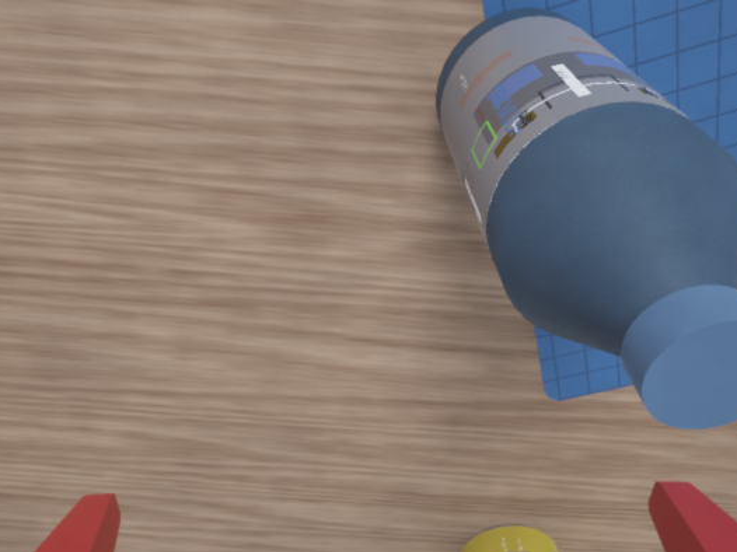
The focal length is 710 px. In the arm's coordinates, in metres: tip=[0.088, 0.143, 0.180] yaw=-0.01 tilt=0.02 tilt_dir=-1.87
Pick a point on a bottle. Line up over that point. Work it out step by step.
Bottle: pixel (605, 212)
Spot straight below the gripper: (344, 108)
Gap right in the image: about 0.058 m
Gap up in the image: about 0.024 m (measured in the arm's xy plane; from this camera angle, the point appears below the landing spot)
Image right, in the arm's axes = (cos(yaw), sin(yaw)) = (cos(-0.01), sin(-0.01)) = (1.000, -0.010)
Image up, in the arm's axes = (-sin(yaw), cos(yaw)) = (0.010, 1.000)
Move = gap right * image right + gap up * image up = 0.058 * (1.000, -0.010) + 0.024 * (0.010, 1.000) = (0.058, 0.023) m
New position = tip + move = (0.088, 0.143) + (0.058, 0.023) = (0.146, 0.166) m
Length of the move = sqrt(0.058^2 + 0.023^2) = 0.062 m
Lined up before the move (within 0.02 m)? 0.062 >= 0.02, so no
